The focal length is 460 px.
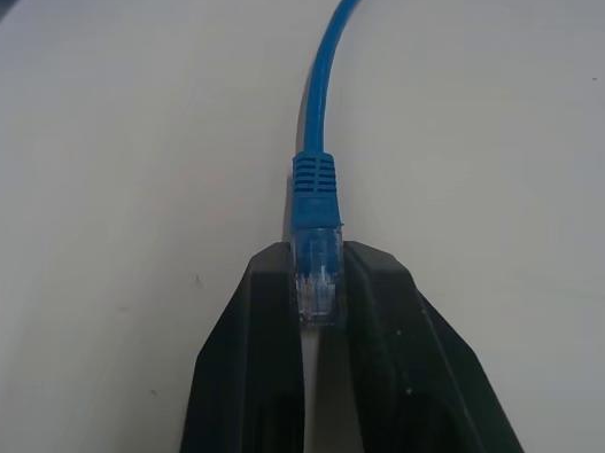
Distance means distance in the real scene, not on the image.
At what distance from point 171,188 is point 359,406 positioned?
0.070 meters

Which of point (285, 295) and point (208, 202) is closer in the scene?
point (285, 295)

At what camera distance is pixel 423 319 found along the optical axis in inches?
2.74

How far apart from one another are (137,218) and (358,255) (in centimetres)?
5.8

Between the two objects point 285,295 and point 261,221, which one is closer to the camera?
point 285,295

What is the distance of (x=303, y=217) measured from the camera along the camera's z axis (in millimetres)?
97

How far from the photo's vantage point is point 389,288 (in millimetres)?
75

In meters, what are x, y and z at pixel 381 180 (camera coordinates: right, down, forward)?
(0.020, -0.012, 0.118)

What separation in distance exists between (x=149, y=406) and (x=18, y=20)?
0.470ft

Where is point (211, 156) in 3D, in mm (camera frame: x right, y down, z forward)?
(-24, -19, 120)

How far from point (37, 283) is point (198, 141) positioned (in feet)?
0.174

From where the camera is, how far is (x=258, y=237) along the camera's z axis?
0.109 metres

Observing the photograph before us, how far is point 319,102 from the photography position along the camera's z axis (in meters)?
0.120

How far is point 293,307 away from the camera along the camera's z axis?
7.1cm

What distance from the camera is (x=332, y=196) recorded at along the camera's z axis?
100 millimetres

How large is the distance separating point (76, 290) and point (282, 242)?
0.159 feet

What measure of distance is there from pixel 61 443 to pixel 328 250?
0.065 metres

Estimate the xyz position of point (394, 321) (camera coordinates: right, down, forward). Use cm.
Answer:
(1.4, 1.4, 6.9)

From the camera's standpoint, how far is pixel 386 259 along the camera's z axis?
84 millimetres

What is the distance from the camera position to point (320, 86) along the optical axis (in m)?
0.123

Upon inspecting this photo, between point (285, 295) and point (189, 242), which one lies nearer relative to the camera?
point (285, 295)
